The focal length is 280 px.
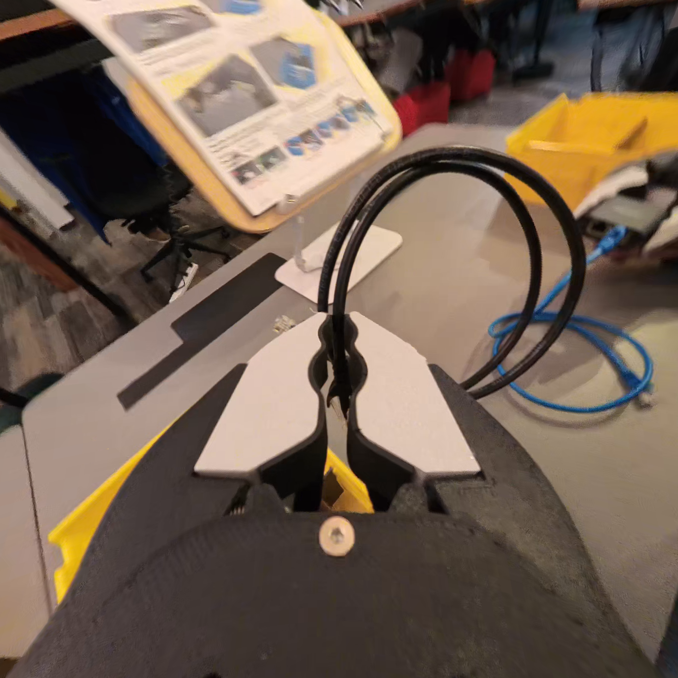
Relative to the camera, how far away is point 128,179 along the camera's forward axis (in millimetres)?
1574

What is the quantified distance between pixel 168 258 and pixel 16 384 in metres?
1.145

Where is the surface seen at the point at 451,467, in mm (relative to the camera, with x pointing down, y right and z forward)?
(29, 25, 64)

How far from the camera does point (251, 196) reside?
367 mm

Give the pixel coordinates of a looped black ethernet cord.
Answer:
(455,151)

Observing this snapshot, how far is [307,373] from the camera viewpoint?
9.0 centimetres

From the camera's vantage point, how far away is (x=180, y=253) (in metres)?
1.911

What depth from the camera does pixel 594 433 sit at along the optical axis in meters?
0.290

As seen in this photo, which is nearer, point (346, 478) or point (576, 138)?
point (346, 478)

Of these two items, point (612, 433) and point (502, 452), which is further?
point (612, 433)

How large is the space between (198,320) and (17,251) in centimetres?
233.8

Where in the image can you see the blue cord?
(587, 330)

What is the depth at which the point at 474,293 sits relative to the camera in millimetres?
436

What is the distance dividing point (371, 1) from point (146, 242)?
238.9 centimetres

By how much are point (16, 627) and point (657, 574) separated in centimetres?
62.0

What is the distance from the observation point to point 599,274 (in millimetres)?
408

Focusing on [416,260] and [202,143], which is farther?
[416,260]

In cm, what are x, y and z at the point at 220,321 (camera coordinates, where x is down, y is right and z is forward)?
(-3.2, -21.8, 52.4)

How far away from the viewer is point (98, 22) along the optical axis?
344mm
